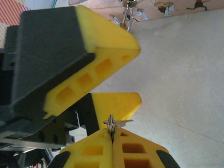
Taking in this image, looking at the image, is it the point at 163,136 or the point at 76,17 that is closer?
the point at 76,17

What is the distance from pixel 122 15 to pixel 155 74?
0.387 ft

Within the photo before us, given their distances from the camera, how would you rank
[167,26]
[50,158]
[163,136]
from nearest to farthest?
[163,136] → [167,26] → [50,158]

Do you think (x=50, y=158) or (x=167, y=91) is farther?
(x=50, y=158)

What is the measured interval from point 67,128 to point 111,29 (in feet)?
0.395

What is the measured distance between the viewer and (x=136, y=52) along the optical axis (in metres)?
0.077

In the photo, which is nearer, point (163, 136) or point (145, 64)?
point (163, 136)

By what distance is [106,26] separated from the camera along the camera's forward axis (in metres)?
0.069

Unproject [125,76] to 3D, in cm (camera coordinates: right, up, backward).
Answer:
(2.7, 1.5, -25.3)

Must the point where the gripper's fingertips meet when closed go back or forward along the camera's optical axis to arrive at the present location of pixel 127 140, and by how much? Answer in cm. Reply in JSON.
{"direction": "back", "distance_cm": 2.0}

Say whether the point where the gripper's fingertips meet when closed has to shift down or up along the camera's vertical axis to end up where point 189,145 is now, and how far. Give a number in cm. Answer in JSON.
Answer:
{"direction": "down", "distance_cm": 4.2}

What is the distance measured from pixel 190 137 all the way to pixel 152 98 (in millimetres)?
72

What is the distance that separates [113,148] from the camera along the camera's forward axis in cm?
6.5

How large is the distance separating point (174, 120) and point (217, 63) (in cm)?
9.0

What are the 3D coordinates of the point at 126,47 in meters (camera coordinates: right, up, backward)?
(0.008, 0.018, -0.070)

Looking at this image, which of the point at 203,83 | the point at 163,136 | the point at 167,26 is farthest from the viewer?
the point at 167,26

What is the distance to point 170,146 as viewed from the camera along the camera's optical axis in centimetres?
18.6

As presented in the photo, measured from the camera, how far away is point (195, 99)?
0.578ft

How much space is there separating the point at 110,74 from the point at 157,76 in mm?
155

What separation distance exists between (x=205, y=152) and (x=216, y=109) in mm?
54

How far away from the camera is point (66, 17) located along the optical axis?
0.067 meters

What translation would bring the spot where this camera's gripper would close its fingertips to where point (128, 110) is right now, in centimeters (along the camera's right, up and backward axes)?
(2.0, 0.5, -6.6)

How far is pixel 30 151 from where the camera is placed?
0.378 meters

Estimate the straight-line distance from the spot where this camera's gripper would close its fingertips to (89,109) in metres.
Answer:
0.080

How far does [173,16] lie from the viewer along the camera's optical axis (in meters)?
0.212

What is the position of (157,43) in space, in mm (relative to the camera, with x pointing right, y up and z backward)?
(77, 67, -222)

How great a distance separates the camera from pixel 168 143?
0.189 meters
